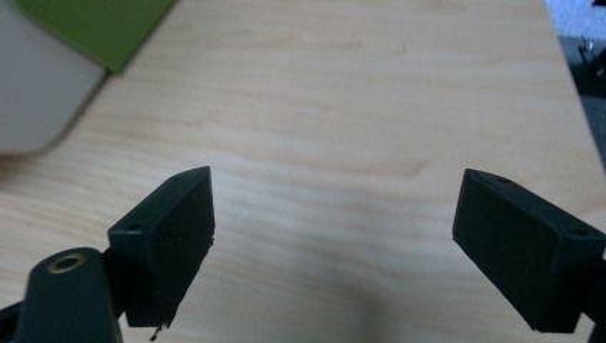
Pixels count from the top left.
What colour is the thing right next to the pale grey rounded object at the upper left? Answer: Green
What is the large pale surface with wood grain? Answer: A wooden tabletop
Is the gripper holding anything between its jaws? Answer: No
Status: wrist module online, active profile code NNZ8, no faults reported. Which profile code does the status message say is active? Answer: NNZ8
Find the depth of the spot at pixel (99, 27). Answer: approx. 0.192 m
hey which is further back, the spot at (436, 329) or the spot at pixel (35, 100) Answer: the spot at pixel (35, 100)
